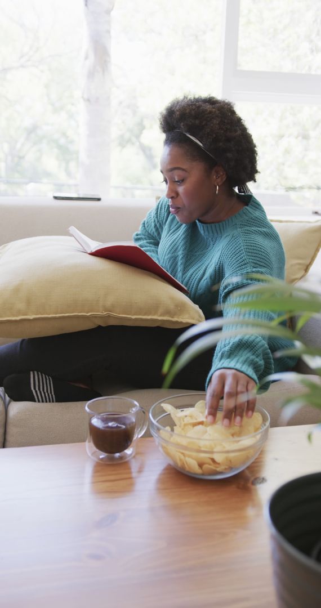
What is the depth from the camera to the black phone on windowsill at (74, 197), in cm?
247.5
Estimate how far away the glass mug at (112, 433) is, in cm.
99.1
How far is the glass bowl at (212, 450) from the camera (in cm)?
89.4
